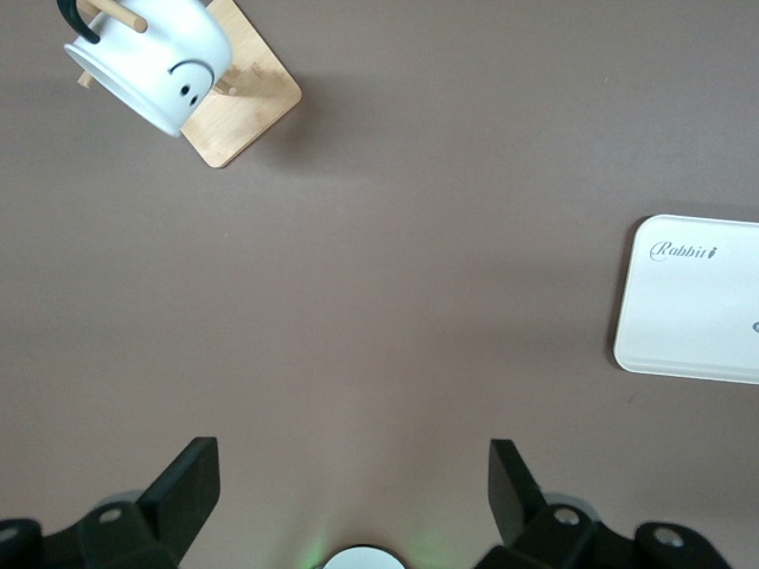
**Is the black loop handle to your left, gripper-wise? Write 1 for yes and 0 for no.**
1

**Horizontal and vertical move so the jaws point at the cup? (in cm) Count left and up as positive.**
+14.9, +20.5

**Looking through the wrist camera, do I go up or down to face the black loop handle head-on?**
up

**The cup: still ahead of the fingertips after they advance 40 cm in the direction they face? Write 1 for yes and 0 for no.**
0

